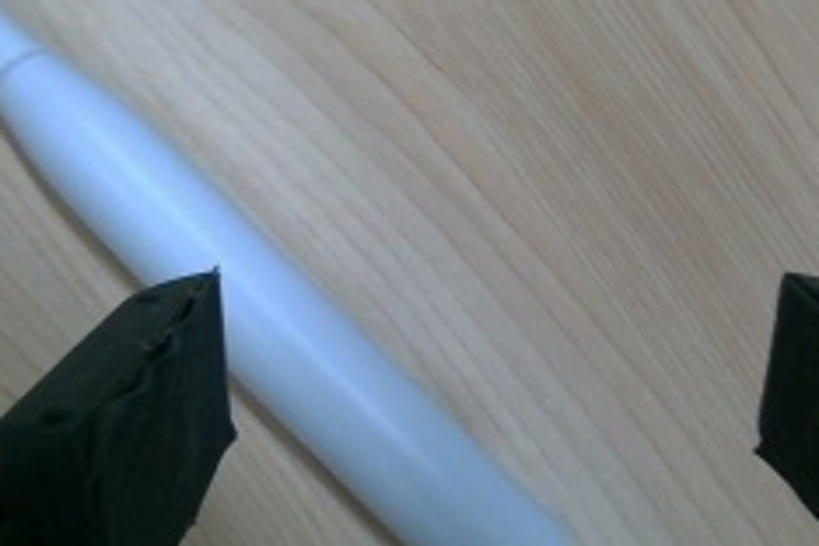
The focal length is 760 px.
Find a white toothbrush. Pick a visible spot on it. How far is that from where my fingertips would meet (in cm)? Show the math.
Where the fingertips would meet: pixel (492, 327), depth ~ 11.2 cm
White toothbrush: pixel (453, 505), depth ~ 15.5 cm
Ahead = object depth - fingertip depth = 15.5 - 11.2 = 4.3 cm
Right of the fingertips ~ -0.4 cm
Down from the fingertips ~ 4.0 cm
Distance = sqrt(ahead**2 + right**2 + down**2) = sqrt(4.3**2 + (-0.4)**2 + 4.0**2) = 5.9 cm
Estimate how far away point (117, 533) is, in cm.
6.7
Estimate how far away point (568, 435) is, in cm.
18.1
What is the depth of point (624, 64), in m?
0.207
